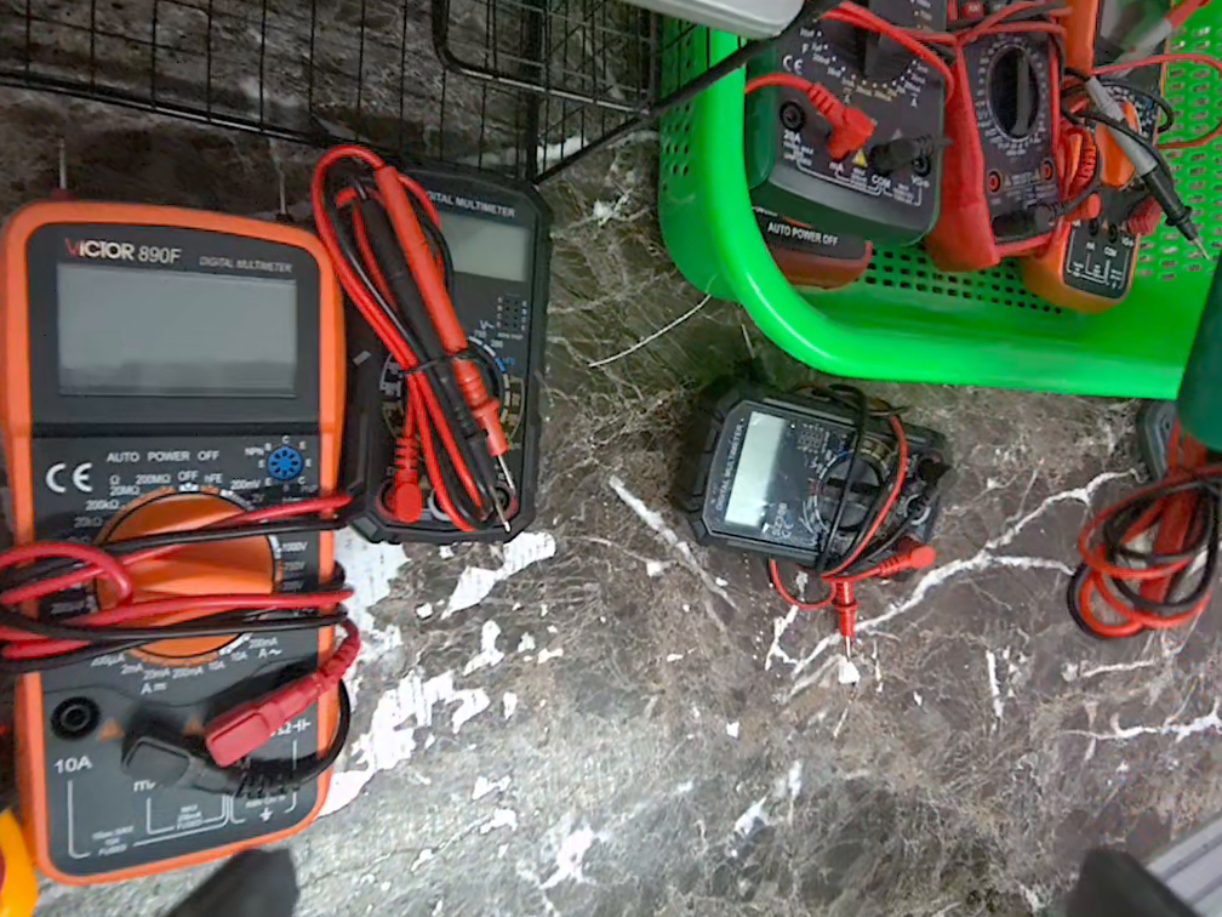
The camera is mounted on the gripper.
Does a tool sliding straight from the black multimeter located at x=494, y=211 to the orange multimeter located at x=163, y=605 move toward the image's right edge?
No.
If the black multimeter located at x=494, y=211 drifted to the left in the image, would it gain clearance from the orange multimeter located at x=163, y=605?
No.
